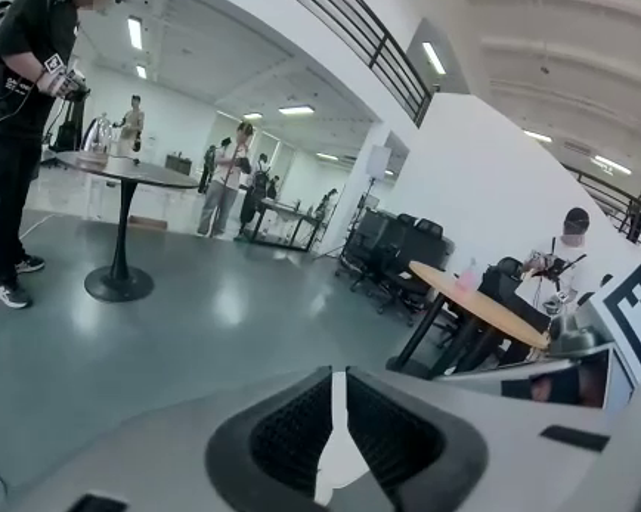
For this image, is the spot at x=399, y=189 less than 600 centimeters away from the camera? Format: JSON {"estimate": true}
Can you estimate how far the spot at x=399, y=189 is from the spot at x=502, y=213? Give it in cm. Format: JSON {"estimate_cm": 168.4}
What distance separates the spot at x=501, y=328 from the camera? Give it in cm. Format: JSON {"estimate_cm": 74.1}
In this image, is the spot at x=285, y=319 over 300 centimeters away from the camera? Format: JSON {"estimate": false}
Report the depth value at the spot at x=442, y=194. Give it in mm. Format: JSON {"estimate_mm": 3026}
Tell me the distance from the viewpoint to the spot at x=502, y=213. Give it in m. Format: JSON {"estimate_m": 2.413}
